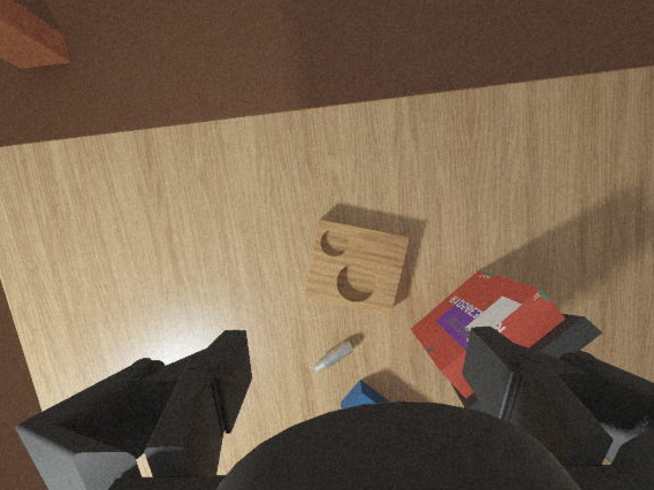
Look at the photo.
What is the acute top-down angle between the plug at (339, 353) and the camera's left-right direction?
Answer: 37°.
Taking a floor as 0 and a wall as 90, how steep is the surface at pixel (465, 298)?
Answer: 90°.
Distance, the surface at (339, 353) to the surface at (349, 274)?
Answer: 9.4 centimeters.
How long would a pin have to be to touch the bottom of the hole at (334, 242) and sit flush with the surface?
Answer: 0.6 centimeters.
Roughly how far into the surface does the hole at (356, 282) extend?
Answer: 1.0 centimeters.
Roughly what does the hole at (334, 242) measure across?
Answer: 3.0 centimeters.
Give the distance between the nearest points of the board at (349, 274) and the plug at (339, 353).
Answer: 4.4 centimeters.
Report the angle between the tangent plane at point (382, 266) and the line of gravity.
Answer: 90°.
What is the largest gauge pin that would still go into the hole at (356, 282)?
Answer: 4.5 centimeters.
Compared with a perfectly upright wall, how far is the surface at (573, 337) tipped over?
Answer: 70°.
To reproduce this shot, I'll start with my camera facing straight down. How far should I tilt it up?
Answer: 5°.
